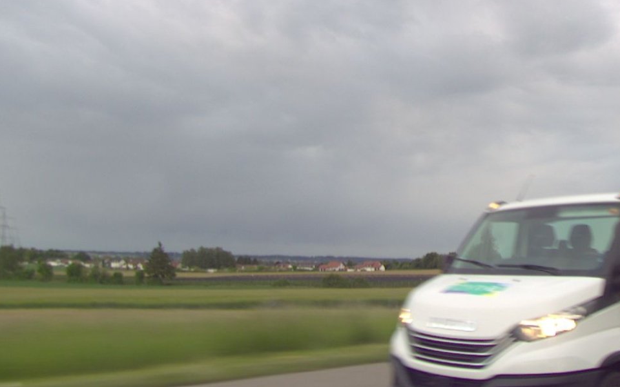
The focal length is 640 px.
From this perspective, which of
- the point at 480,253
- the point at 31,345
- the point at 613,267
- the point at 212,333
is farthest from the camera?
the point at 212,333

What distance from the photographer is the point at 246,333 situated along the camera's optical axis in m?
11.4

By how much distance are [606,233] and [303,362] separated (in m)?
4.93

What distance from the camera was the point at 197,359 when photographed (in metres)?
10.6

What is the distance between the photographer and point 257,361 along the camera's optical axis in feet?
31.9

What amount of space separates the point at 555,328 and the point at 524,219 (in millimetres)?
1974

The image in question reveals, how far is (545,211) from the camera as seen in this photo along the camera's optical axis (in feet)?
20.6

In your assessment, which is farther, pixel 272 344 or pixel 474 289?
pixel 272 344

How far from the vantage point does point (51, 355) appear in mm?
9513

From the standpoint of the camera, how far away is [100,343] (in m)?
9.93

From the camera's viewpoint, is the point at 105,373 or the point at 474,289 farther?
the point at 105,373

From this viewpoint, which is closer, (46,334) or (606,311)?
(606,311)

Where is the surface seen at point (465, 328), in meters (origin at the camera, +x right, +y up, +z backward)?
(1.37, -1.14, -5.45)

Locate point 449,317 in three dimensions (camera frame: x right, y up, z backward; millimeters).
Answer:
(1268, -1080, -5647)

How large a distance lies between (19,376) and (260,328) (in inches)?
152

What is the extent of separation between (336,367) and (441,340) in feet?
13.3

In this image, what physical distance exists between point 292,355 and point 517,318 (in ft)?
19.4

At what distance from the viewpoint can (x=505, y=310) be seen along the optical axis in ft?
16.8

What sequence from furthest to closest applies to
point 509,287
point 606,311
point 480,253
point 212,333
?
1. point 212,333
2. point 480,253
3. point 509,287
4. point 606,311

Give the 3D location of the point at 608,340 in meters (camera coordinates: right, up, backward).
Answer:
(2.30, -1.08, -4.63)

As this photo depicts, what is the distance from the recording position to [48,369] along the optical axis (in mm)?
9395

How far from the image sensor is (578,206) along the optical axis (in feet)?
19.2

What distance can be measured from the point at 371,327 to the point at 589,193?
7467mm
